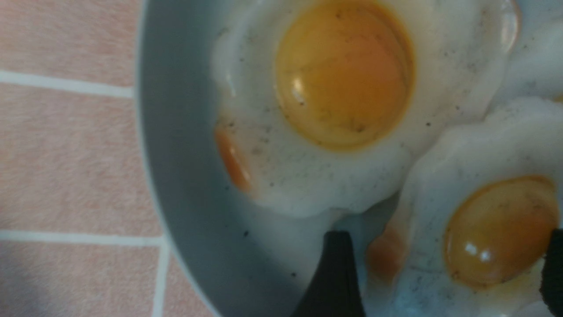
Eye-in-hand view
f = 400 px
<question>Please determine how far apart the point at [437, 188] and the point at [192, 115] are. Give it in centimeters. Number only.</question>
<answer>8.0</answer>
<question>Please determine how far apart the point at [127, 277] and the point at [233, 178] are. Give it in centimeters. Number only.</question>
<answer>4.6</answer>
<question>Please determine how far apart the point at [78, 103] and the point at [254, 66] are. Give it in centimeters. Number only.</question>
<answer>5.3</answer>
<question>What's the z-distance of the point at [254, 66] from the camera, in centimeters? Number only.</question>
<answer>12.2</answer>
<question>depth of the point at [437, 188]
Give it in centimeters. Number only.</question>
<answer>12.5</answer>
<question>is the point at [78, 103] more distant from the lens than the point at [297, 254]
Write 1 for yes and 0 for no.</question>
<answer>0</answer>
<question>What is the depth value of the point at [127, 277], in centimeters? Number only.</question>
<answer>12.9</answer>
<question>What's the camera's distance to the point at [233, 178], in centimeters? Number only.</question>
<answer>13.0</answer>
